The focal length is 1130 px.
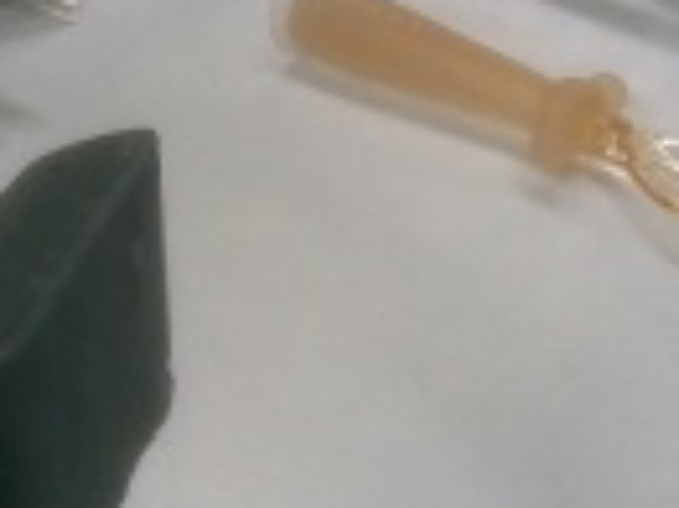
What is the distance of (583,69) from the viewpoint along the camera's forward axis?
236mm

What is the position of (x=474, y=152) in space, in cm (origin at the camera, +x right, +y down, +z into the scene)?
(2.8, -2.1, 22.7)

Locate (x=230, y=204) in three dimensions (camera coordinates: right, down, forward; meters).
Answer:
(-0.022, -0.011, 0.234)

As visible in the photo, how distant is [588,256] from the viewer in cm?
20.4

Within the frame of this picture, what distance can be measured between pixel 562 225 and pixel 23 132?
5.10 inches

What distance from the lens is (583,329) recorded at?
0.195 m

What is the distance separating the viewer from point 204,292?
0.724ft

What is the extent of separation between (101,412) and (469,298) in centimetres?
12.9

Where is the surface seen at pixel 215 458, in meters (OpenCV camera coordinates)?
(-0.021, 0.034, 0.197)

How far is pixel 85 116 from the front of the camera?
0.264 metres

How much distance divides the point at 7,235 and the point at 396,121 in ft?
0.535

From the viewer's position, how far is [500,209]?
21.6cm

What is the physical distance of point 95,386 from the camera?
82mm

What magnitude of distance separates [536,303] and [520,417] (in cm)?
2.3

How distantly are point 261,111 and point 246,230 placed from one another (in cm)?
3.4

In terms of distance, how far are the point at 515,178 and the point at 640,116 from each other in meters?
0.029

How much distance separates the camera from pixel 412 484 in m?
0.185

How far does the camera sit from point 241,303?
0.713ft
